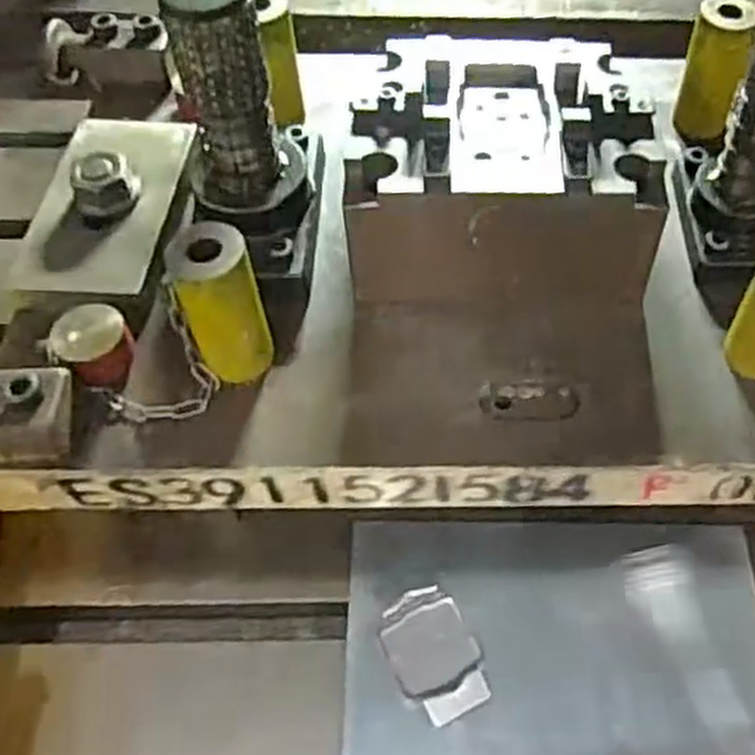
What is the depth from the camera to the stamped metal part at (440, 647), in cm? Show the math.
Edges: (401, 595), (466, 715)
True span across the view ≈ 8.3 cm
Span in the image = √((466 − 401)² + (715 − 595)²) = 136 px
Focal length ≈ 870 px
Depth = focal length × true span / span in the image = 870 × 8.3 / 136 = 53.1 cm
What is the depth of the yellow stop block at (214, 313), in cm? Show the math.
Edges: (195, 222), (242, 385)
True span across the view ≈ 9.1 cm
Span in the image = √((242 − 195)² + (385 − 222)²) = 170 px
Depth = focal length × true span / span in the image = 870 × 9.1 / 170 = 46.6 cm
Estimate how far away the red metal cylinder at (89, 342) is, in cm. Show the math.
Edges: (45, 347), (134, 347)
True span across the view ≈ 5.0 cm
Span in the image = 134 − 45 = 89 px
Depth = focal length × true span / span in the image = 870 × 5.0 / 89 = 48.9 cm
